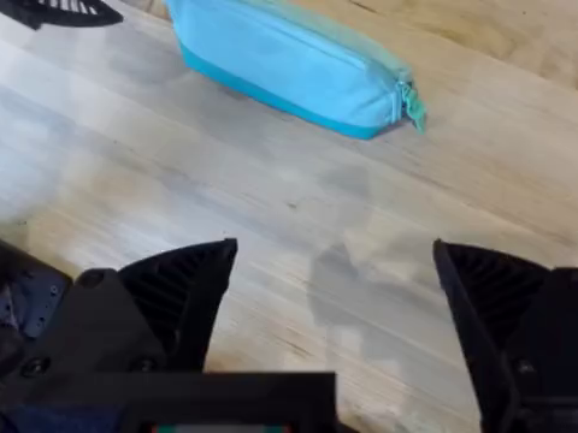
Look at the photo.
I need to know: is the spot at (52, 152) over 10 in from the camera? Yes or no? Yes.
how far between the spot at (316, 100) and the spot at (553, 155)
No need to be exact. Roughly 9 in.
Roughly how far is the spot at (19, 150) from the spot at (231, 363) in the actual scene? No need to be exact. Roughly 13 in.
How far is the spot at (96, 81) located from the spot at (52, 152)? No need to be exact. Roughly 4 in.
